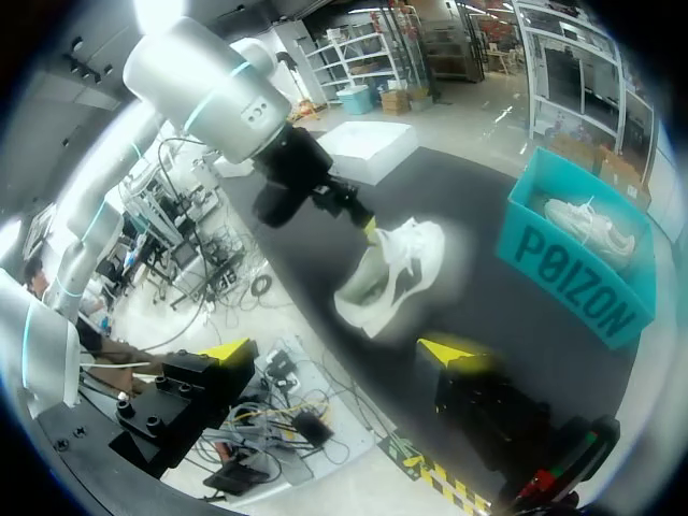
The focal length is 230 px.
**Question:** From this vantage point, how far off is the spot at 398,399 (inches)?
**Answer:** 13.2 inches

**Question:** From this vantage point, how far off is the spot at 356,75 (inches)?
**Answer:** 121.0 inches

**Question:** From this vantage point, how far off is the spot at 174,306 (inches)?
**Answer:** 79.7 inches

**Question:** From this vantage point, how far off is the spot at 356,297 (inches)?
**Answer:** 16.8 inches

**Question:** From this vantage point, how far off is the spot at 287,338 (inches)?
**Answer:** 49.1 inches

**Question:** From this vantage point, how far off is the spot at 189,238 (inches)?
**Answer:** 82.8 inches

